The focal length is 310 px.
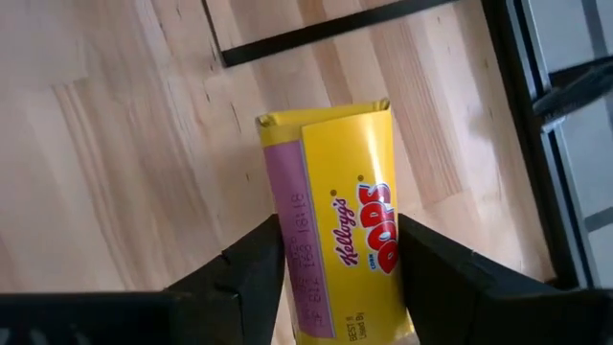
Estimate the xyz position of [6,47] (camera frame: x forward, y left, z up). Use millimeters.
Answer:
(178, 177, 72)

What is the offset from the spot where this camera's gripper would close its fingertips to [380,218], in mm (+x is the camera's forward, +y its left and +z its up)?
(-25, -8, 6)

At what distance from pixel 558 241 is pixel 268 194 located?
0.238 metres

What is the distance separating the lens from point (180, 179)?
0.200m

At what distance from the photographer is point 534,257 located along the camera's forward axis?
0.258 m

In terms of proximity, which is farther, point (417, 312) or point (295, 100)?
point (295, 100)

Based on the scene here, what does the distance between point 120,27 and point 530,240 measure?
0.340 meters

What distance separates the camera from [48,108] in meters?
0.184

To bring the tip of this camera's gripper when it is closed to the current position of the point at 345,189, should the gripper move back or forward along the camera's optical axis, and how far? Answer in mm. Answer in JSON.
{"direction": "back", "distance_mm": 27}

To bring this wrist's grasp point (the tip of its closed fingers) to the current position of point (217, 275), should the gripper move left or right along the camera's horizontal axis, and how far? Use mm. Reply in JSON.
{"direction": "left", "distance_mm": 30}

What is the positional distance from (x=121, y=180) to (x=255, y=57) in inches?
4.58

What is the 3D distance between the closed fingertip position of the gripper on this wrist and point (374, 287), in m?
0.029

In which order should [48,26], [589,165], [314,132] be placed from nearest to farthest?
[314,132]
[48,26]
[589,165]

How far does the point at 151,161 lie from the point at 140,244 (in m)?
0.054

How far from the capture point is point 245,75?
20.6 cm

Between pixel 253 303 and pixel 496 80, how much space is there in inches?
10.15

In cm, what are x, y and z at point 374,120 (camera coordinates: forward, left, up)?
(8.4, -1.7, 1.4)

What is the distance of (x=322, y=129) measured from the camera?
0.081 m

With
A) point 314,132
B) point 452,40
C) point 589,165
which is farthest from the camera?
point 589,165

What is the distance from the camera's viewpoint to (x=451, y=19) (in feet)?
0.769

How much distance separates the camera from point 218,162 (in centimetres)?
20.5

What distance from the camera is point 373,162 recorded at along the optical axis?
0.083 meters

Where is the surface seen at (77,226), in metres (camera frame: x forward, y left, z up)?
(0.189, 0.145, -0.033)

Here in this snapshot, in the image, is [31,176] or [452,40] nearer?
[31,176]

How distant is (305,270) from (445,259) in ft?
0.117

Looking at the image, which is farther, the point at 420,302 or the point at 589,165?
the point at 589,165

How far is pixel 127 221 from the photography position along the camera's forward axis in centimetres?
19.5
